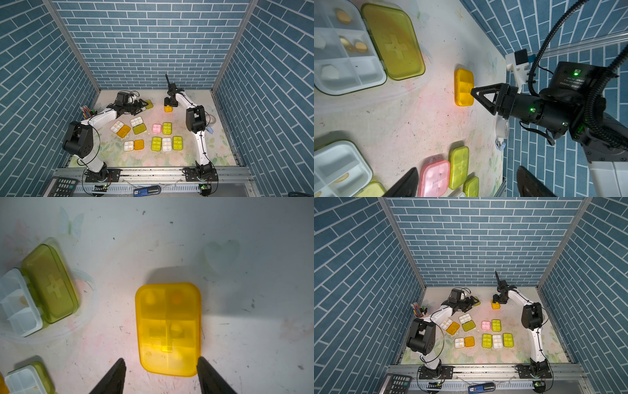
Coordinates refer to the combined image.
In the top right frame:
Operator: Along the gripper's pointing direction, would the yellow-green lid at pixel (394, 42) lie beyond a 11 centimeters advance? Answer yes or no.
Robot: yes
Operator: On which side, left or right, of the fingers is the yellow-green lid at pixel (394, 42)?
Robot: left
